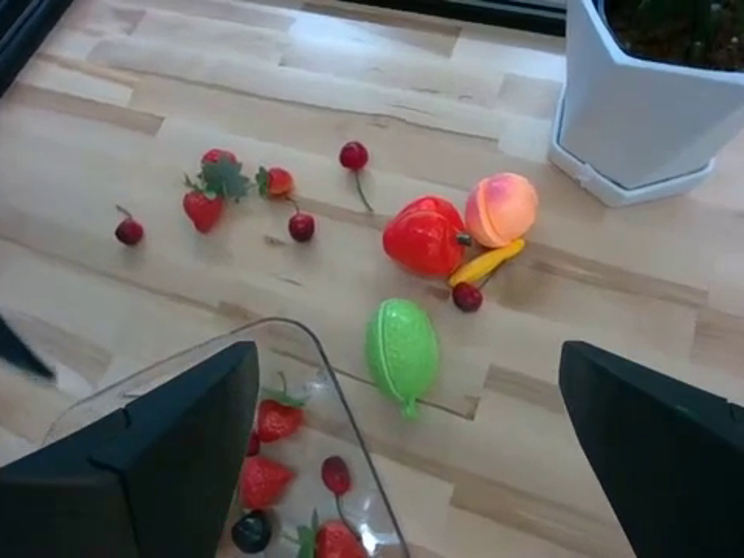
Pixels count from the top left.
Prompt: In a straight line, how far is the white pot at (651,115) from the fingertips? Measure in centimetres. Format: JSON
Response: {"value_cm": 28.0}

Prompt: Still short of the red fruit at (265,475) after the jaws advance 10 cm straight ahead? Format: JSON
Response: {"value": true}

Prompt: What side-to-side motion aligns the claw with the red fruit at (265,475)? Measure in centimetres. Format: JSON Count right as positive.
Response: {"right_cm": -8.4}

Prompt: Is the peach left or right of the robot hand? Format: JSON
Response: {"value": "right"}

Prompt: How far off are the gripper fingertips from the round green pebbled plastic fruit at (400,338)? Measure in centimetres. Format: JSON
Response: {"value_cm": 22.9}

